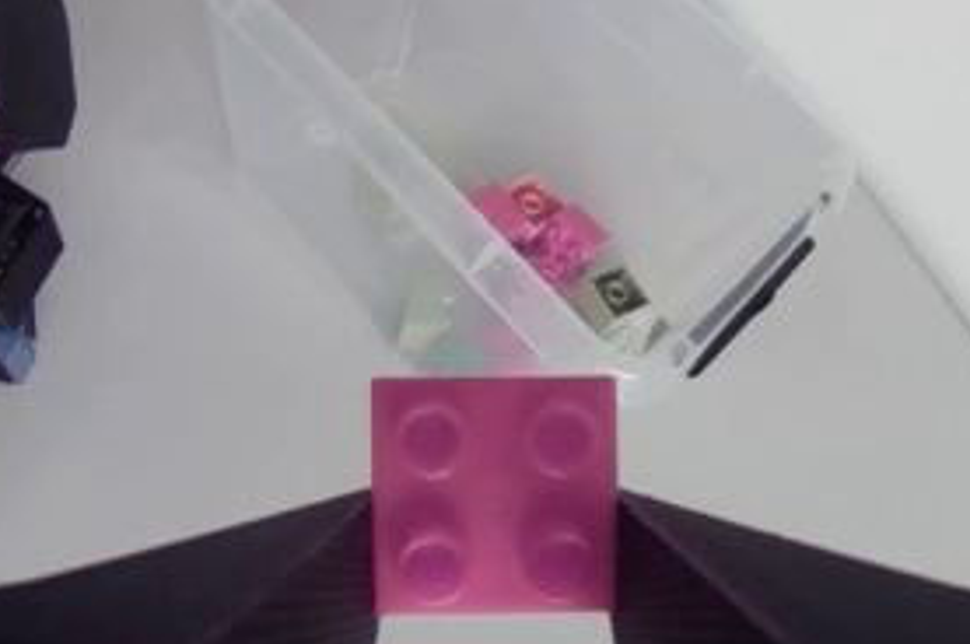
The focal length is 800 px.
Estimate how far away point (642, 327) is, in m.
0.446
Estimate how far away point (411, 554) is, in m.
0.096
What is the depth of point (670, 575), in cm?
7.3
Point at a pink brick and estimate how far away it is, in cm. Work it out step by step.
Position in the image: (495, 495)
Endpoints: (372, 498), (614, 498)
Apparent size = 614 − 372 = 242 px
Physical size ≈ 3.0 cm
Distance = focal length × physical size / apparent size = 800 × 3.0 / 242 = 9.9 cm
